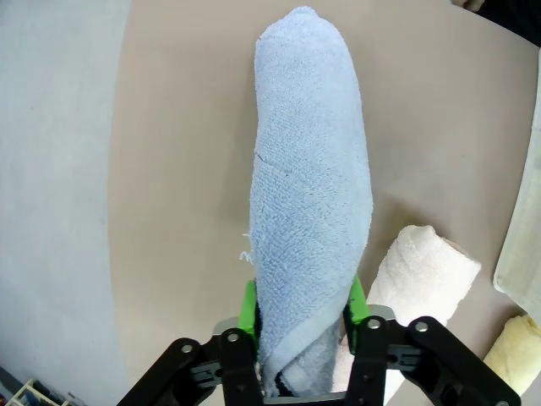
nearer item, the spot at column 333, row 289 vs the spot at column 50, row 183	the spot at column 333, row 289
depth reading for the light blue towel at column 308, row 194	125 mm
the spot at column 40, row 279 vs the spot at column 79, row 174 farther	the spot at column 40, row 279
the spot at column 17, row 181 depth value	1330 mm
